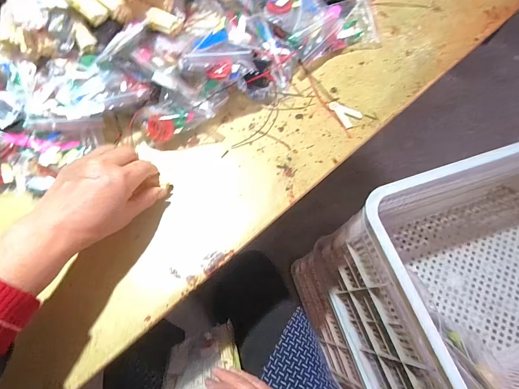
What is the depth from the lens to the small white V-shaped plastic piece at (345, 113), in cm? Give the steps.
Edge pixels: (330, 102), (352, 127)
Real span parallel to the image plane ≈ 4.6 cm
Span in pixels = √((352 − 330)² + (127 − 102)²) = 33 px
Focal length ≈ 290 px
Distance from the camera = focal length × real span / span in pixels = 290 × 4.6 / 33 = 40.4 cm
